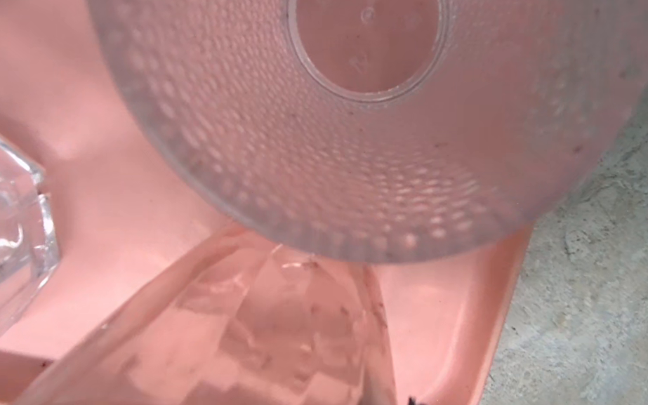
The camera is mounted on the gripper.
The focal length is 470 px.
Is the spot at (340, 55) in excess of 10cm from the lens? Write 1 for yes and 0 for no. 1
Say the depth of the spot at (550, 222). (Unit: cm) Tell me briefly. Roughly 15.3cm.
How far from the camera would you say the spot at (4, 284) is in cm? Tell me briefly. The depth is 15.5cm.
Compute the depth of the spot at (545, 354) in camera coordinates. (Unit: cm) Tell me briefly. The depth is 16.5cm.
